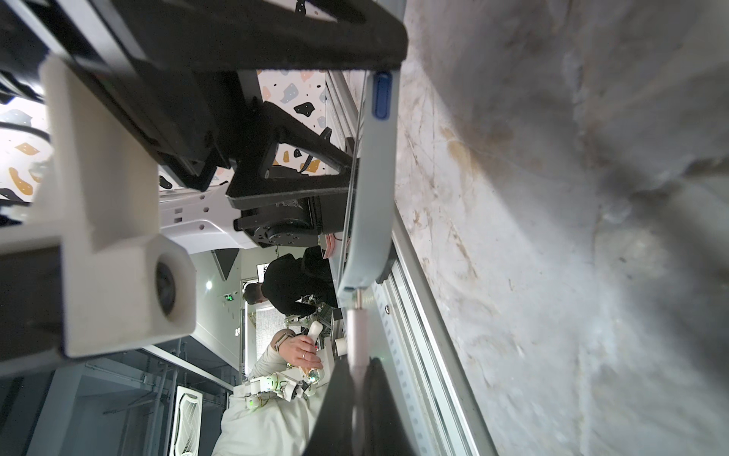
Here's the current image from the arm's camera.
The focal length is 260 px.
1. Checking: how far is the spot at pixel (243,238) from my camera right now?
about 28.5 centimetres
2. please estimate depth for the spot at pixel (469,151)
about 14.4 centimetres
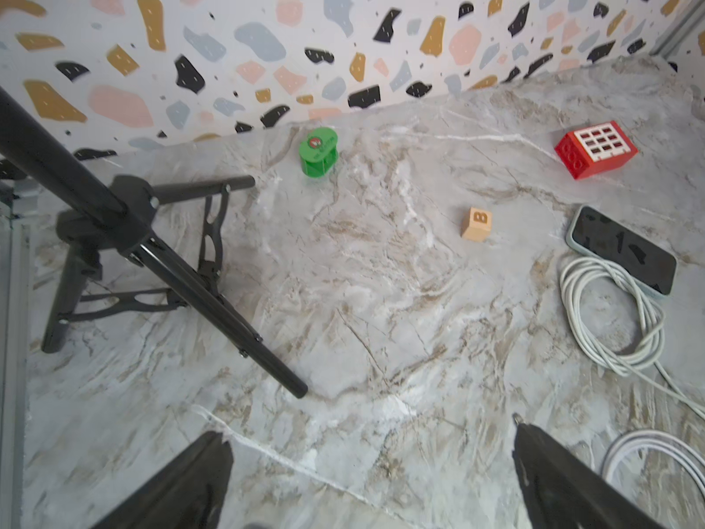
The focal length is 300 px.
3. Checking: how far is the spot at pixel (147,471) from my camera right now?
about 29.2 centimetres
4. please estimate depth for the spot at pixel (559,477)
about 6.6 centimetres
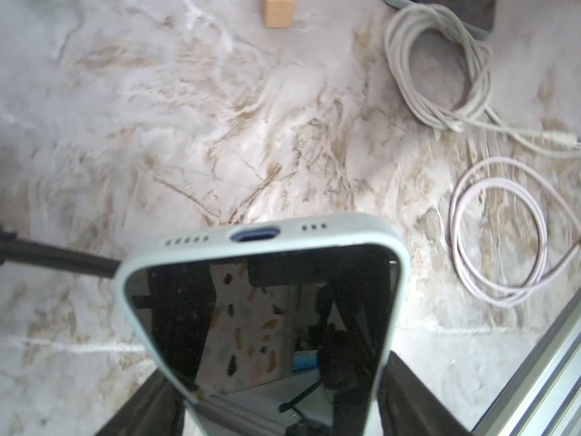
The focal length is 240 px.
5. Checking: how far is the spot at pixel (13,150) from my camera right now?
about 21.1 centimetres
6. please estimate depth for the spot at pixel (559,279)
about 30.0 centimetres
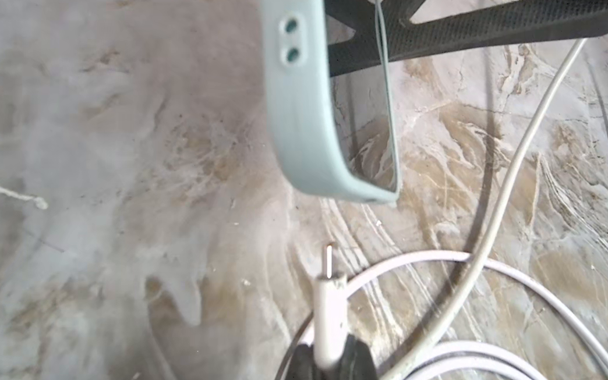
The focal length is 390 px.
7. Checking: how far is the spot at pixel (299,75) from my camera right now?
about 6.0 centimetres
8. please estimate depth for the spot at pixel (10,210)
about 12.8 centimetres
